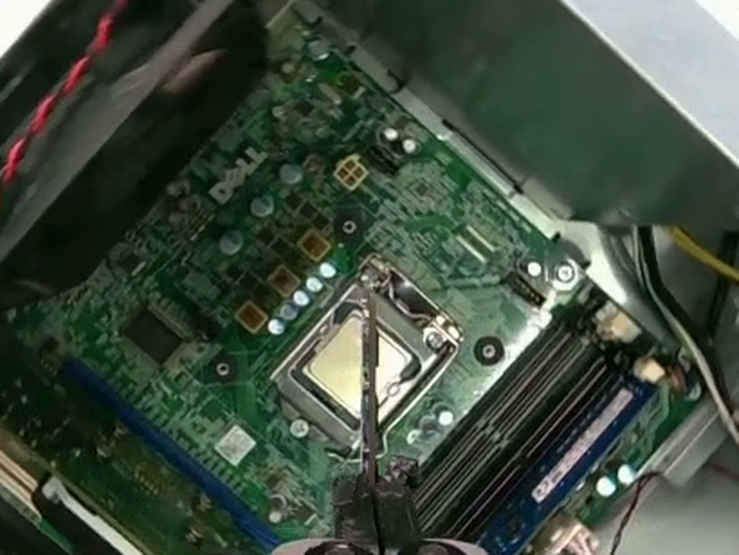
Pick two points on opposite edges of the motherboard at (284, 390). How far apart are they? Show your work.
True span ≈ 18.5 cm
Endpoints: (113, 528), (514, 207)
Apparent span = √((514 − 113)² + (528 − 207)²) = 514 px
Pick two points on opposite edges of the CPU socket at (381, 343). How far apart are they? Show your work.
True span ≈ 6.6 cm
Endpoints: (311, 424), (422, 296)
Apparent span = √((422 − 311)² + (424 − 296)²) = 169 px
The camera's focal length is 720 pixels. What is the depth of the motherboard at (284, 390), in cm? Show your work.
Depth = focal length × true span / apparent span = 720 × 18.5 / 514 = 25.9 cm
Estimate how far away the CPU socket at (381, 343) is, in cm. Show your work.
Depth = focal length × true span / apparent span = 720 × 6.6 / 169 = 28.1 cm
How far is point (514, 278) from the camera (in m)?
0.285
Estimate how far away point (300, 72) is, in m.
0.280
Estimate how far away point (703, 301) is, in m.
0.299
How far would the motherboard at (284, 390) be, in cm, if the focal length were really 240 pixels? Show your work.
Depth = focal length × true span / apparent span = 240 × 18.5 / 514 = 8.6 cm
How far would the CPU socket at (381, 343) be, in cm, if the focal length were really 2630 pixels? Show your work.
Depth = focal length × true span / apparent span = 2630 × 6.6 / 169 = 102.7 cm
